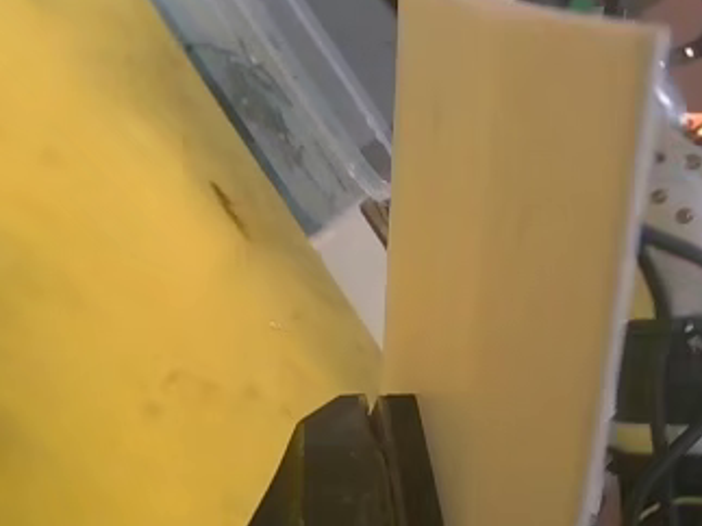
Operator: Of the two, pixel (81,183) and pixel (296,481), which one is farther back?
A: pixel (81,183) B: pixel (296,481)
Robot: A
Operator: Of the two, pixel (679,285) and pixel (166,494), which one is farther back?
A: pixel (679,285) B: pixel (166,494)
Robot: A
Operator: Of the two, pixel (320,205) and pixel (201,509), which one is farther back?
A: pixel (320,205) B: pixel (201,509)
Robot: A
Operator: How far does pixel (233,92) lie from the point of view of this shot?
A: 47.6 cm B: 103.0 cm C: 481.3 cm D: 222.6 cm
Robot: A
